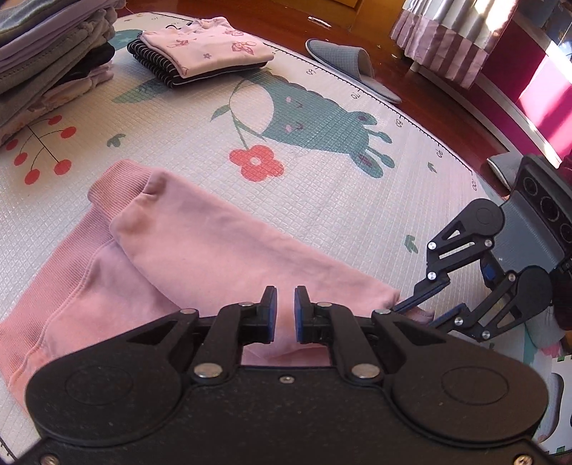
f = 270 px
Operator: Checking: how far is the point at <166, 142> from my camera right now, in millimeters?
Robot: 265 millimeters
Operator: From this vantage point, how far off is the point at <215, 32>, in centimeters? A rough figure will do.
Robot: 37 centimeters
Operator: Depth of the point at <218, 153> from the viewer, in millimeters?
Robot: 277 millimeters
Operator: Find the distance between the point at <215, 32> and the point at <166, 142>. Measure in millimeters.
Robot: 283 millimeters
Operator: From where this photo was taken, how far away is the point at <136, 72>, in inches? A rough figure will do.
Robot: 13 inches
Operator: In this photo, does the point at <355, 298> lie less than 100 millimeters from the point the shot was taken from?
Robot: No
